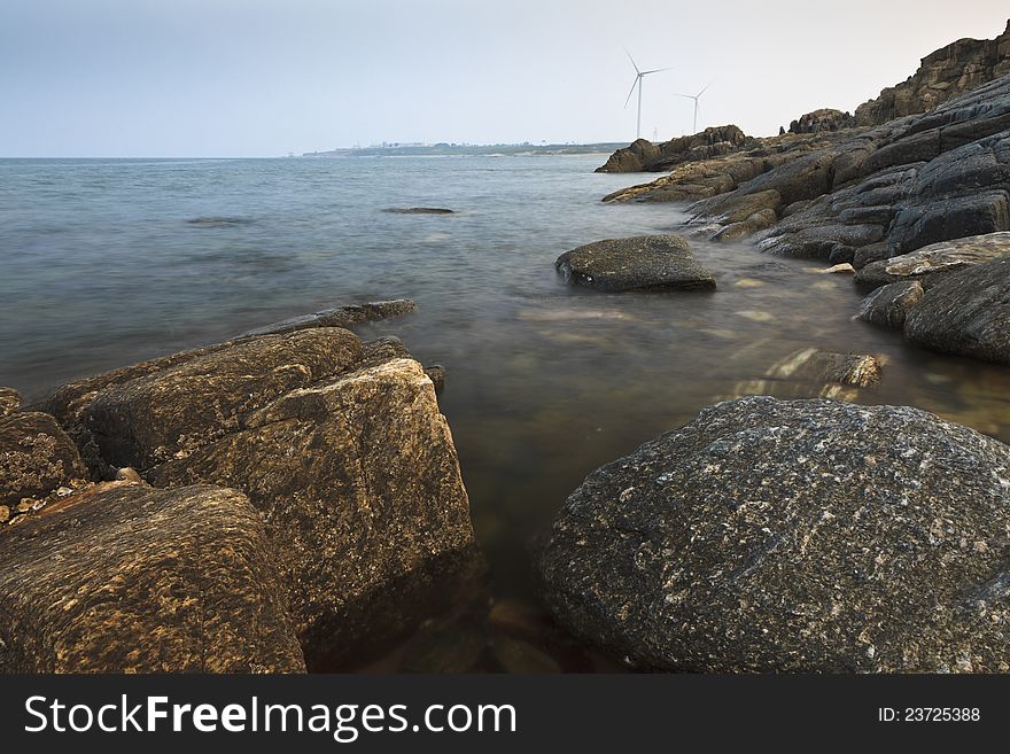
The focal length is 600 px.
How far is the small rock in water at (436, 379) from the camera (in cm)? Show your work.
Endpoints: (427, 366), (441, 393)
True size ≈ 32.0 cm
Apparent size = √((441 - 427)² + (393 - 366)²) = 30 px
Depth = focal length × true size / apparent size = 600 × 32.0 / 30 = 640.0 cm
